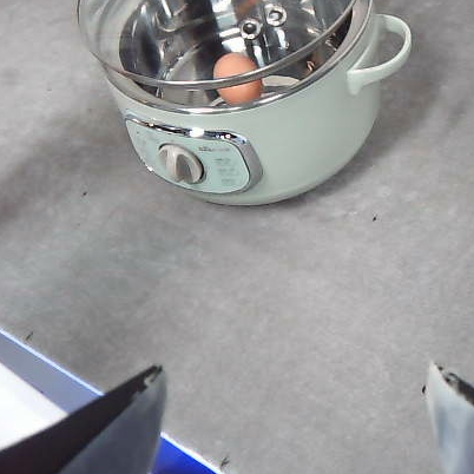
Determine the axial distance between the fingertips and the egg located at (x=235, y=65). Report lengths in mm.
411 millimetres.
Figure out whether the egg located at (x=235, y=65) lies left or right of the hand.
Left.
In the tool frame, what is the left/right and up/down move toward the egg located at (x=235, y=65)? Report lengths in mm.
64 millimetres to the left, 76 millimetres up.
